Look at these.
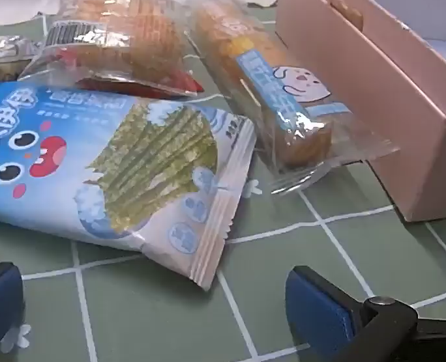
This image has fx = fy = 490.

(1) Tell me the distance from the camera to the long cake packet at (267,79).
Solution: About 8.5 in.
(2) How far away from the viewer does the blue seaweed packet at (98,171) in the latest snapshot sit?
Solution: Maybe 7.1 in.
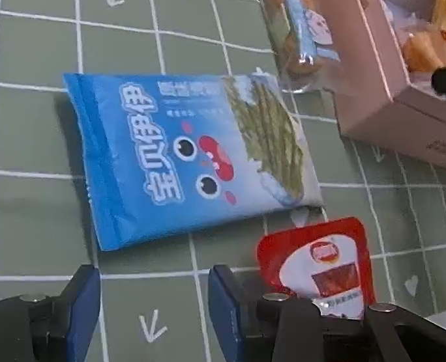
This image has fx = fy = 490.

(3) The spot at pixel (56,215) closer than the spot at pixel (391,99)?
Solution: yes
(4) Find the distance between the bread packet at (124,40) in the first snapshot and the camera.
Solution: Looks like 8.6 in.
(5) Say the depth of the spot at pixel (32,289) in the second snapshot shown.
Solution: 7.6 in, roughly.
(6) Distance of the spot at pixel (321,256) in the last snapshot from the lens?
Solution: I'd estimate 10.3 in.
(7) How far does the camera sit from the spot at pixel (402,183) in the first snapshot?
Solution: Approximately 7.7 in.
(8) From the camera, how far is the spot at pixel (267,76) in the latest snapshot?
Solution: About 12.4 in.
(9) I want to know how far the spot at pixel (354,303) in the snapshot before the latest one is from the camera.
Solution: The camera is 4.5 in from the spot at pixel (354,303) in the snapshot before the latest one.
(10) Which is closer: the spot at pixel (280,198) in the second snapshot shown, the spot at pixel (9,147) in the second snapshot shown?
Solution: The spot at pixel (9,147) in the second snapshot shown, I think.
